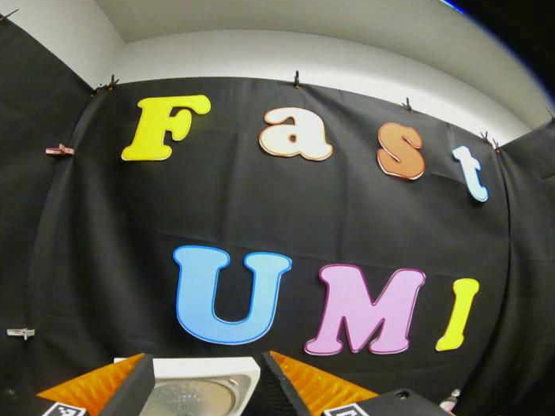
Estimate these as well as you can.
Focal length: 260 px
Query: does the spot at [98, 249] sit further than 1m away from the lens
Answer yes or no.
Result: no
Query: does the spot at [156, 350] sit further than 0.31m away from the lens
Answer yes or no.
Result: yes
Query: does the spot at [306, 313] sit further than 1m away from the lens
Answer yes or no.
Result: no
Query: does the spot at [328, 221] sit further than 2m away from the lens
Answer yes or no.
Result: no
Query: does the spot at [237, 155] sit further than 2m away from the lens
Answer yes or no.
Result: no
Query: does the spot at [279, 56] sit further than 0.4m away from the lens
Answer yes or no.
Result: yes
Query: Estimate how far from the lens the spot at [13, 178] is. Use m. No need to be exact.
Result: 0.46
